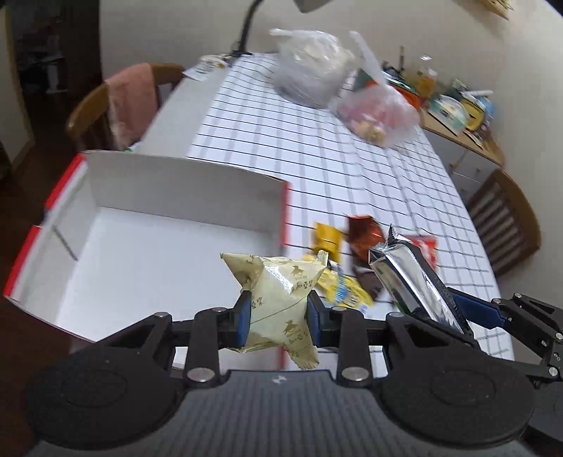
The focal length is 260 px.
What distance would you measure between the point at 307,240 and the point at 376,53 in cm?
92.7

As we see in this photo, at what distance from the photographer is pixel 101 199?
1.070 ft

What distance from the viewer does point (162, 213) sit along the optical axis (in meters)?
0.354

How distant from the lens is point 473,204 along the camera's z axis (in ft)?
3.442

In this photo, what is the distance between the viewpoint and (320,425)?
0.142 feet

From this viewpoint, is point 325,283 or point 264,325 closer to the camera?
point 264,325

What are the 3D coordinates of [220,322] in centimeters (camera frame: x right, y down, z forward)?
(-2.3, 3.6, 10.0)

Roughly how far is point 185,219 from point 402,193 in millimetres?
443

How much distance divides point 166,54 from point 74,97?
1890mm

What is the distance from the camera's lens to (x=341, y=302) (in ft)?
1.101

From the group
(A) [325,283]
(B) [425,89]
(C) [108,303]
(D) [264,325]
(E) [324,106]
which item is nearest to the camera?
(D) [264,325]

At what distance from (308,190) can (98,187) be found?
0.346 meters

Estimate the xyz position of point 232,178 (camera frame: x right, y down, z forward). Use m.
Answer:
(-0.054, -0.066, 0.304)

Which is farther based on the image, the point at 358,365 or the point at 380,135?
the point at 380,135

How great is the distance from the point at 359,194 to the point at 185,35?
888 millimetres

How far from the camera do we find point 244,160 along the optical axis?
18.37 inches

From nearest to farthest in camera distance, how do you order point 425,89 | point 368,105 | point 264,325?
point 264,325, point 368,105, point 425,89

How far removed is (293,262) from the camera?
15.1 centimetres

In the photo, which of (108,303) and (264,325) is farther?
(108,303)

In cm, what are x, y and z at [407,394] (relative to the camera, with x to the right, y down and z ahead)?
(3.0, 3.7, 4.8)

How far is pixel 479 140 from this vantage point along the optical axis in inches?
35.60

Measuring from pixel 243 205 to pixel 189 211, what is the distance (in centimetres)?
8.0

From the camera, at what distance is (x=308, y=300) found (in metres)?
0.134
